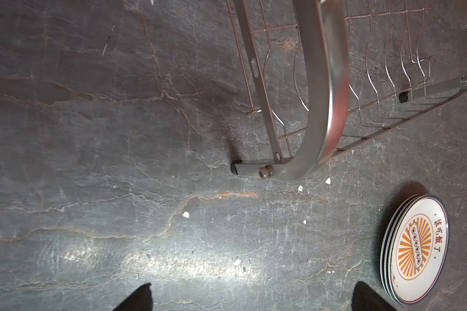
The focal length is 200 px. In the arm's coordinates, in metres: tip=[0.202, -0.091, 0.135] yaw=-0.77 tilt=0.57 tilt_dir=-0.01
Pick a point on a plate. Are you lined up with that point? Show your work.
Plate: pixel (420, 239)
Spot straight below the gripper: (197, 221)
Offset right in the picture ≈ 0.389 m
Offset up in the picture ≈ -0.073 m
Picture right, in the arm's axes = (cos(yaw), sin(yaw)) = (cos(-0.77), sin(-0.77)) = (0.718, -0.696)
Picture up, in the arm's axes = (-sin(yaw), cos(yaw)) = (0.696, 0.718)
Move = offset right × picture right + offset up × picture up = 0.389 × (0.718, -0.696) + (-0.073) × (0.696, 0.718) = (0.228, -0.323) m
Target = tip + move = (0.202, -0.091) + (0.228, -0.323) = (0.430, -0.414) m
Length of the move = √(0.228² + (-0.323)²) = 0.395 m
Lined up (within 0.02 m)? 0.395 ≥ 0.02, so no
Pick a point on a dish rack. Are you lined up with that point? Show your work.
Dish rack: pixel (370, 69)
Spot straight below the gripper: (197, 221)
Offset right in the picture ≈ 0.251 m
Offset up in the picture ≈ 0.184 m
Picture right, in the arm's axes = (cos(yaw), sin(yaw)) = (cos(-0.77), sin(-0.77)) = (0.718, -0.696)
Picture up, in the arm's axes = (-sin(yaw), cos(yaw)) = (0.696, 0.718)
Move = offset right × picture right + offset up × picture up = 0.251 × (0.718, -0.696) + 0.184 × (0.696, 0.718) = (0.308, -0.043) m
Target = tip + move = (0.202, -0.091) + (0.308, -0.043) = (0.510, -0.134) m
Length of the move = √(0.308² + (-0.043)²) = 0.311 m
Lined up (within 0.02 m)? 0.311 ≥ 0.02, so no
